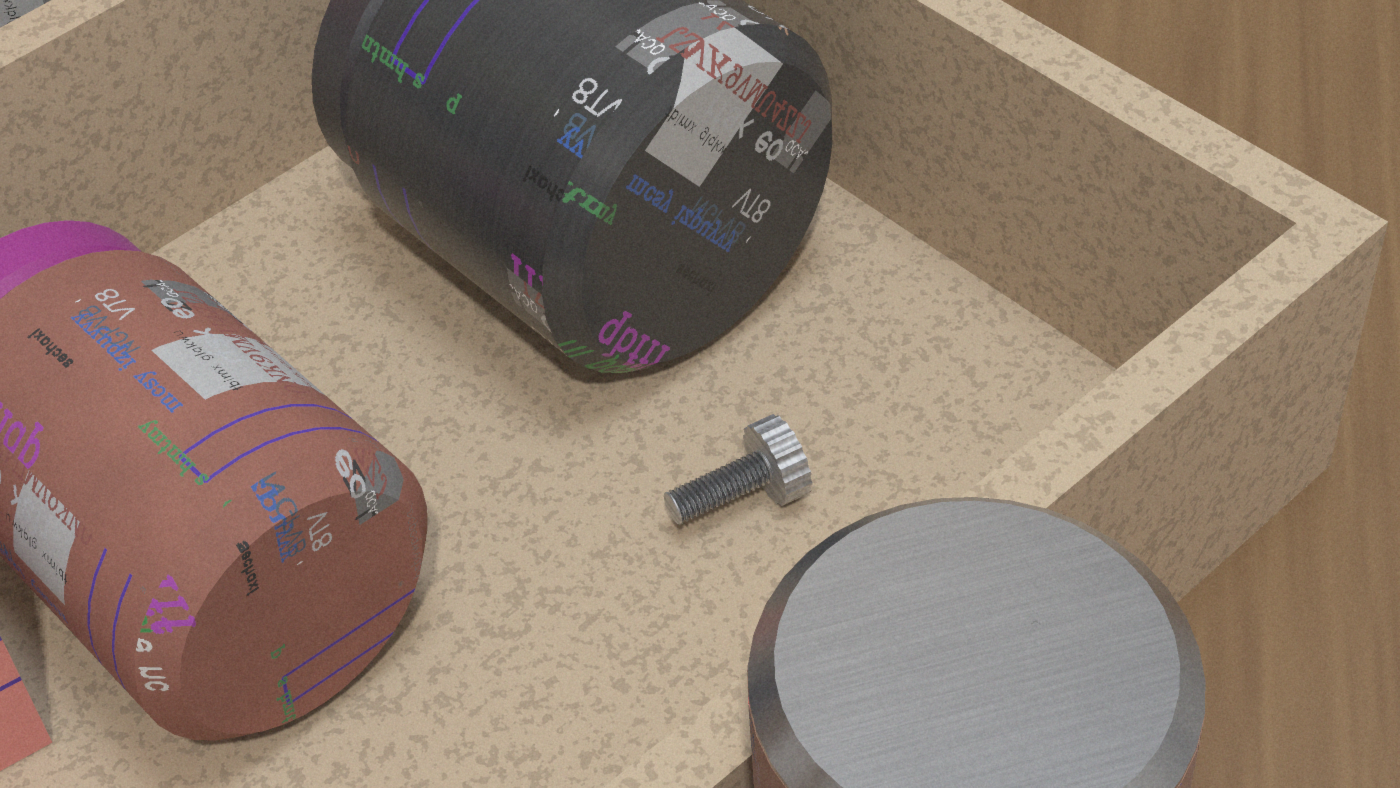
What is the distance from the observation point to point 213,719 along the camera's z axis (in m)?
0.437

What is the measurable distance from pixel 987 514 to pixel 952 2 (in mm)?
189

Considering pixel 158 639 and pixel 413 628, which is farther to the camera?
pixel 413 628

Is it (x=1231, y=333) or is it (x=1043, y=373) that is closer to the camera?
(x=1231, y=333)

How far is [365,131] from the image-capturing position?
50.4cm

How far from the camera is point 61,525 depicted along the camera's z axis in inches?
16.95

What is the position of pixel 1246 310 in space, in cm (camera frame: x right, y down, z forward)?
(10.5, -1.6, 42.9)

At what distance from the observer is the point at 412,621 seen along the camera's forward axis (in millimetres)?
480

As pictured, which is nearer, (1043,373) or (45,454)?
(45,454)

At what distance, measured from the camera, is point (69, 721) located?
1.535 feet

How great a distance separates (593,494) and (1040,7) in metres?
0.205

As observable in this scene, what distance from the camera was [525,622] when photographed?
47.9cm

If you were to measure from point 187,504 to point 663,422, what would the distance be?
0.131 m

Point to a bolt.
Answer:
(760, 467)

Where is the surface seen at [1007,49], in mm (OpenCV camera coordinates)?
(66, -74, 484)

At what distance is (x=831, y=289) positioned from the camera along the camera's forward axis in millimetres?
540

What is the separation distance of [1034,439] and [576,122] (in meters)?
0.121

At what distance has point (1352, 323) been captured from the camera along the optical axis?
0.460 meters
